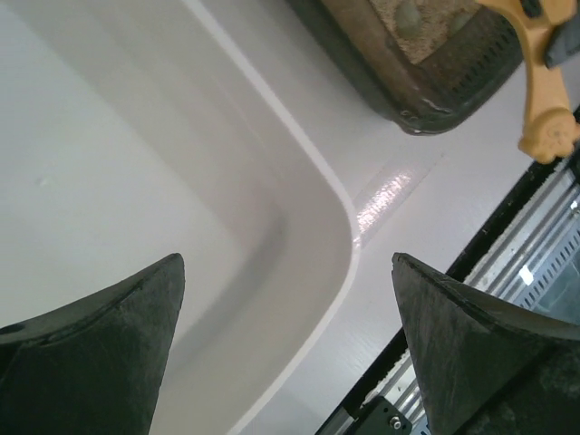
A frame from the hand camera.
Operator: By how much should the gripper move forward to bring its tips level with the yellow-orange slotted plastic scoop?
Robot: Approx. 13.3 centimetres.
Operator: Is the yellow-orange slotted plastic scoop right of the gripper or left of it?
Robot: Right.
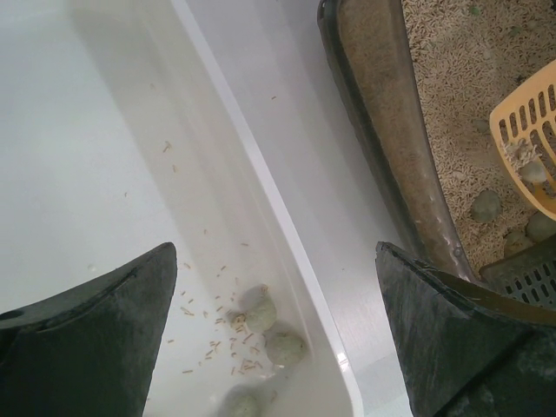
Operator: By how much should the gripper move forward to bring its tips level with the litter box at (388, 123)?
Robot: Approx. 12.7 centimetres.
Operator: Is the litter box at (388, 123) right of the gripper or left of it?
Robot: Right.
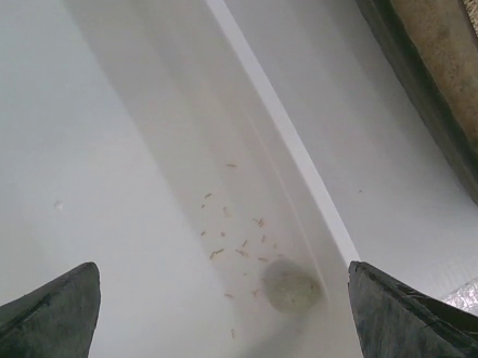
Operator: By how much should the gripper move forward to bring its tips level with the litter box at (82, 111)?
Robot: Approx. 18.6 centimetres.
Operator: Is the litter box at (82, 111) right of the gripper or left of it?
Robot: Left.
